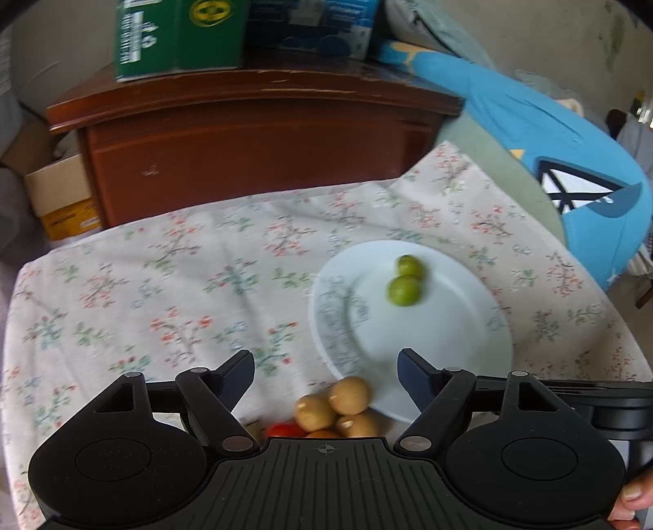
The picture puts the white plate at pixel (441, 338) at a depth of 272 mm.
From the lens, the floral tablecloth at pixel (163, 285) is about 258 mm away.
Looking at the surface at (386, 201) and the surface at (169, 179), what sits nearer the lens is the surface at (169, 179).
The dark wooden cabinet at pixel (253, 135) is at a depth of 287 mm.
